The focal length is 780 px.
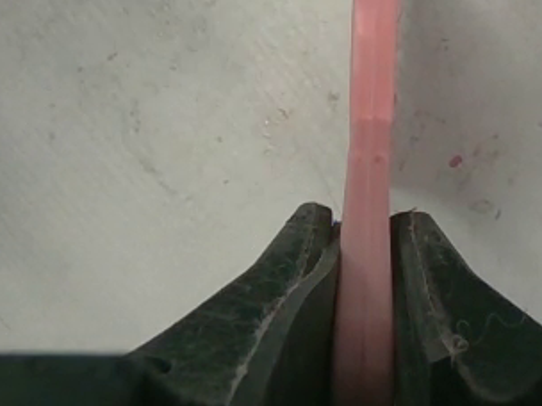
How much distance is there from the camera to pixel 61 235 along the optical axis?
34.6 centimetres

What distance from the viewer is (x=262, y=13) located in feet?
0.968

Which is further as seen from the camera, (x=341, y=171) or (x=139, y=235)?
(x=139, y=235)

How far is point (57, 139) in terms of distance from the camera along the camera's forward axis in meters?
0.334

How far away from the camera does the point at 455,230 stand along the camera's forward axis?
0.298 meters

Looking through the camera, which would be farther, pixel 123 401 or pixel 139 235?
pixel 139 235

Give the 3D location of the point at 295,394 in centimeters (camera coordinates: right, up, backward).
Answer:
(0.3, -1.8, -7.4)

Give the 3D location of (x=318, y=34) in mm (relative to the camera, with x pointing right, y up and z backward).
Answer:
(18, 64, -291)

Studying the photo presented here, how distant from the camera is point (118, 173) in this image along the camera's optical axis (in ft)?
1.084

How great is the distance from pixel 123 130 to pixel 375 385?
0.230 meters

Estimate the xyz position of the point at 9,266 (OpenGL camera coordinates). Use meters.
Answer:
(-0.111, -0.026, -0.357)

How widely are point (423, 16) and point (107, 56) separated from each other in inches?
5.01

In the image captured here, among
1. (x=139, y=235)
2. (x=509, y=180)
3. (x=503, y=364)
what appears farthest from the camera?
(x=139, y=235)

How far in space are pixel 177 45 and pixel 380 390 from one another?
0.720 ft

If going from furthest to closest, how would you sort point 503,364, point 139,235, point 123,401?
1. point 139,235
2. point 503,364
3. point 123,401

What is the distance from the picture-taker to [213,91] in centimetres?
30.9

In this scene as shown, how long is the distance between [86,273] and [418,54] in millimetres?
170

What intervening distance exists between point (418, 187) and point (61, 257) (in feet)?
0.513

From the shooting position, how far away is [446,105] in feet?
0.937

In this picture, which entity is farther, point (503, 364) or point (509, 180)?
point (509, 180)

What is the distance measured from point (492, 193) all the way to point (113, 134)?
155mm

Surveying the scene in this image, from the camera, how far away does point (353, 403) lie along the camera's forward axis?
114 millimetres

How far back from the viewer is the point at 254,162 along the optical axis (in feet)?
1.026
